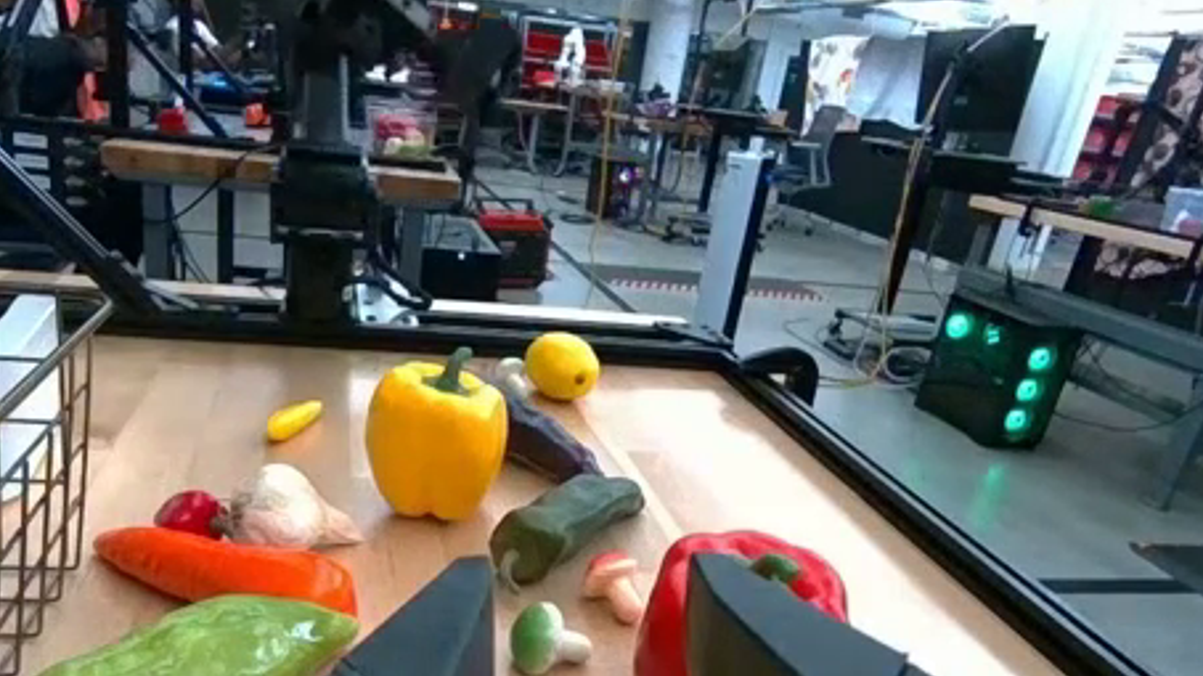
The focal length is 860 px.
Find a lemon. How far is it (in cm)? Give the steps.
Position in the image: (563, 364)
Edge pixels: (525, 367), (600, 367)
Size in the image = 600 - 525 = 75 px
Physical size ≈ 5.8 cm
Distance from the camera = focal length * physical size / size in the image = 860 * 5.8 / 75 = 66.5 cm
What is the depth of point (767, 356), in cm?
74.2
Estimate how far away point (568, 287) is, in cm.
310.0
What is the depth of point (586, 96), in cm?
415.1
